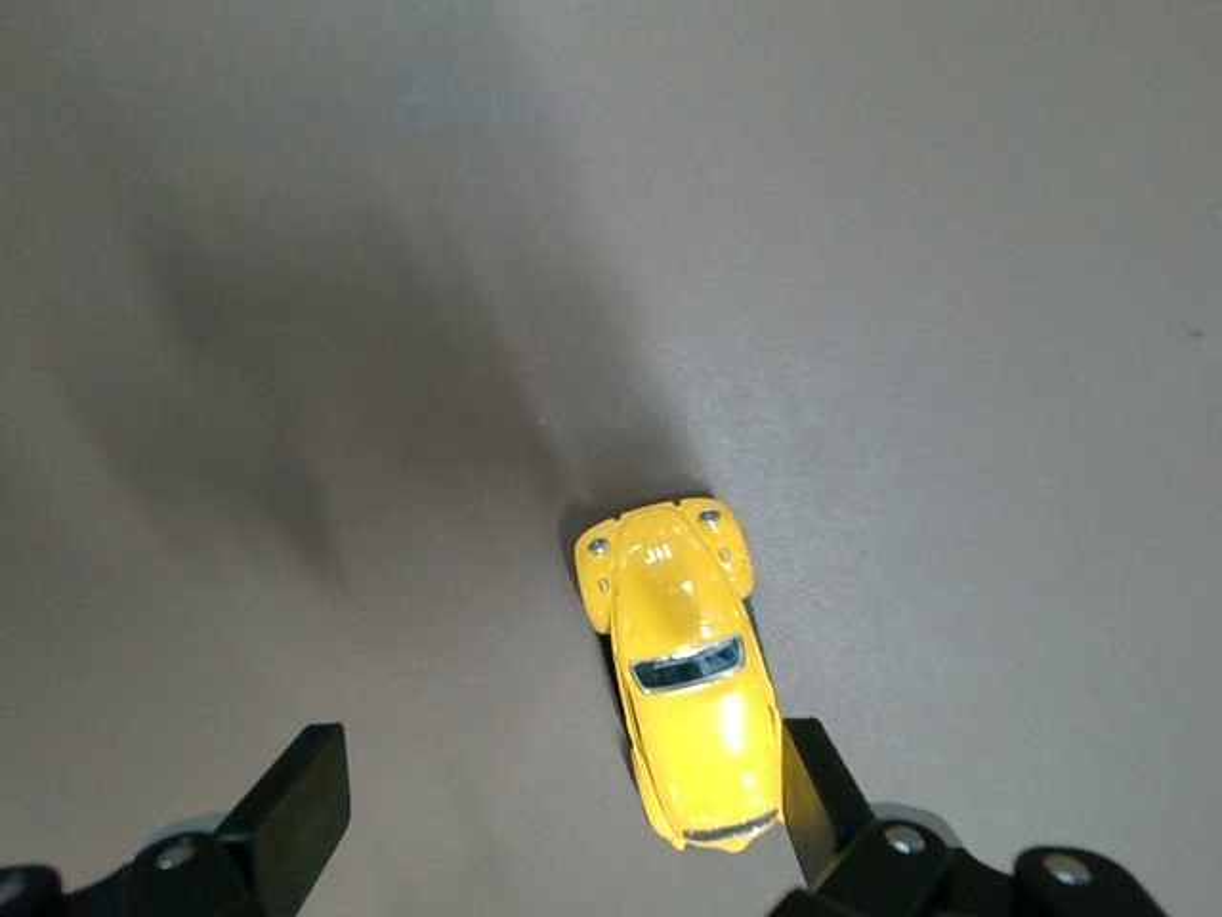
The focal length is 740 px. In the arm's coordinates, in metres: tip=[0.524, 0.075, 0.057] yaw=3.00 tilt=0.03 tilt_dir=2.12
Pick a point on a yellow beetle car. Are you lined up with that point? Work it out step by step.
Yellow beetle car: pixel (688, 688)
Where the gripper would land: (573, 641)
Error right in the image ≈ 0.029 m
Error up in the image ≈ 0.002 m
Image right, in the arm's axes = (cos(yaw), sin(yaw)) = (cos(3.00), sin(3.00)) = (-0.990, 0.141)
Image up, in the arm's axes = (-sin(yaw), cos(yaw)) = (-0.141, -0.990)
Move = error right · image right + error up · image up = 0.029 · (-0.990, 0.141) + 0.002 · (-0.141, -0.990) = (-0.029, 0.002) m
New position = tip + move = (0.524, 0.075) + (-0.029, 0.002) = (0.495, 0.077) m
Length of the move = √((-0.029)² + 0.002²) = 0.029 m
Lined up (within 0.02 m)? 0.029 ≥ 0.02, so no
